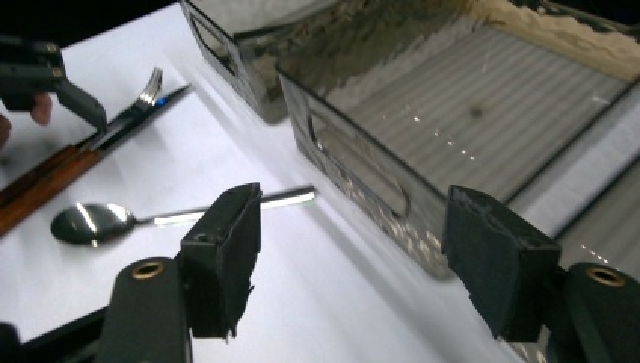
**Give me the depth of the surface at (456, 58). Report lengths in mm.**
approximately 307 millimeters

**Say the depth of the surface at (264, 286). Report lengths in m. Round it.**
approximately 0.20 meters

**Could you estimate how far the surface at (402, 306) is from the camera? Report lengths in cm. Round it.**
approximately 18 centimeters

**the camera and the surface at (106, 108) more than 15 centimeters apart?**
yes

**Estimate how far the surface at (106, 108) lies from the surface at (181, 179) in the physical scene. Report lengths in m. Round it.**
approximately 0.14 meters

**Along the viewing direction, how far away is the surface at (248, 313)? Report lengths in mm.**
approximately 192 millimeters

